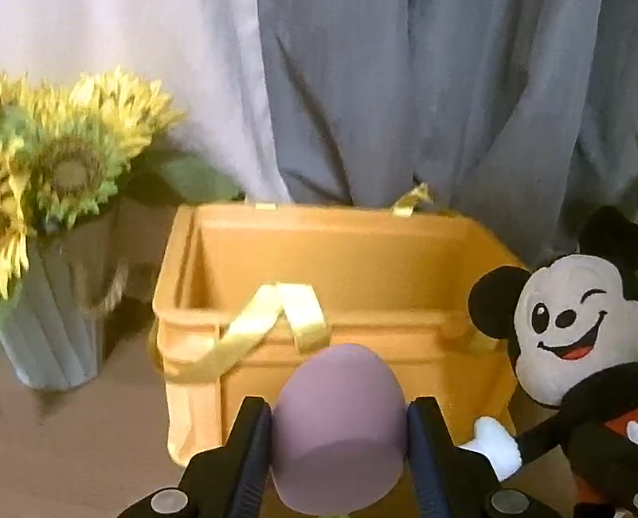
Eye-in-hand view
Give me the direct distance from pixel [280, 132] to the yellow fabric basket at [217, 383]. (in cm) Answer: Somewhere around 32.1 cm.
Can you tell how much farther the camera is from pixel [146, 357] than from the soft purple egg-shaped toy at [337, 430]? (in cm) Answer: 34.3 cm.
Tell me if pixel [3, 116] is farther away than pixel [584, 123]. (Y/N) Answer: N
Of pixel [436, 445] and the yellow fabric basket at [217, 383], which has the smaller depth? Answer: Pixel [436, 445], I think.
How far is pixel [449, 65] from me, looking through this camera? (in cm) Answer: 43.3 cm from the camera.
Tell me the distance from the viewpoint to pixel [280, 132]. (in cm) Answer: It's roughly 53.1 cm from the lens.
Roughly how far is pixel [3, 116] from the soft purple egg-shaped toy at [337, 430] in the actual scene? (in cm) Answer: I get 28.9 cm.
